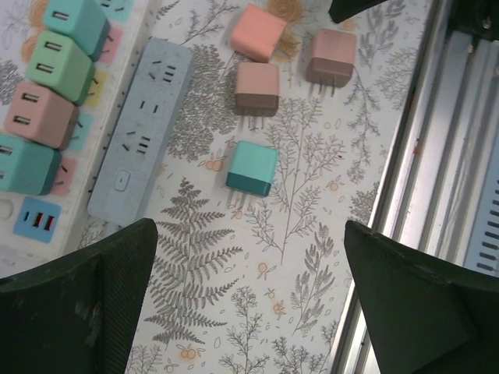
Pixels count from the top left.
1. If the pale grey-blue power strip started tipping sideways toward the socket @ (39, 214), which side of the pale grey-blue power strip, right or left as the camera sees it, would need a brace?
Options: left | right
left
2. Panning which way, right or left, would be a mistake if you want the socket centred in the shot?
Options: left | right
right
3. With image x growing to the right, if the target is the pale grey-blue power strip and the gripper is at the teal charger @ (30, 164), is the error (target x minus gripper x) negative or positive?
Options: negative | positive
positive
